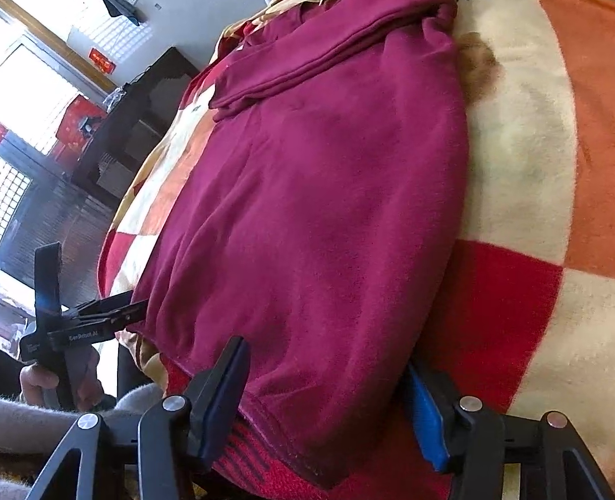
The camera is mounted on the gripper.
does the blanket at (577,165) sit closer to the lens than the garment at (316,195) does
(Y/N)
Y

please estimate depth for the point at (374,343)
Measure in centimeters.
approximately 11.2 cm

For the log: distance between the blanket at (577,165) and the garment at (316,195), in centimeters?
approximately 16.2 cm

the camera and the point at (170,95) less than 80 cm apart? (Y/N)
N

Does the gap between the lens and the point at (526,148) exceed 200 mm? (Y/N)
N

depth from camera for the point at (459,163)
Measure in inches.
approximately 5.5 in

